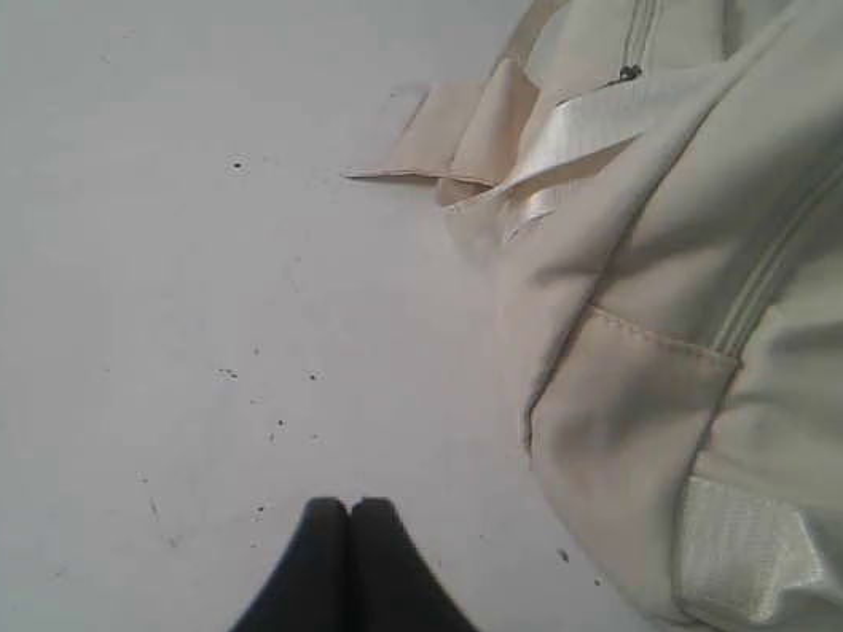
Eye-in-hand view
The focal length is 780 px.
Need to align with the duffel bag at (689, 287): what's my horizontal and vertical correction? Give it in meters. Use a full sentence.

For the TCP to aim directly at the duffel bag at (689, 287), the required in-plane correction is 0.092 m right and 0.013 m up.

If the gripper moves 0.2 m in the direction it points, is it still short of the duffel bag at (689, 287), or not? (yes/no)

no

